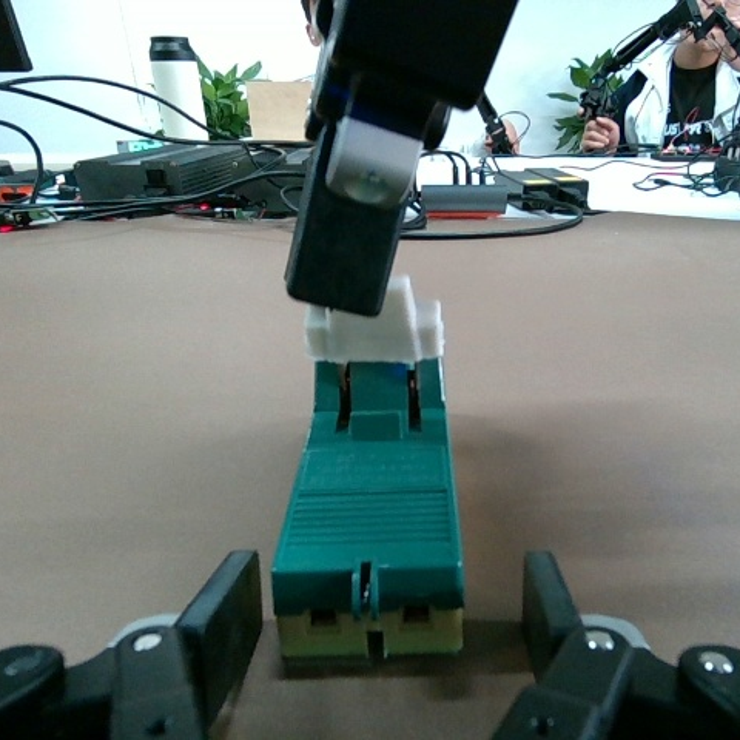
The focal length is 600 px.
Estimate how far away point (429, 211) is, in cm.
64.8
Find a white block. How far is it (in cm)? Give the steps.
Pixel: (380, 332)
Opposite edges: (306, 321), (443, 321)
Apparent span = 443 - 306 = 137 px
True span ~ 4.3 cm
Depth = focal length * true span / apparent span = 600 * 4.3 / 137 = 18.8 cm
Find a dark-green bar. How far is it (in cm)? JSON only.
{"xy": [370, 526], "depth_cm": 14.6}
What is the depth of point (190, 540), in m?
0.185
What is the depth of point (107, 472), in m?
0.218
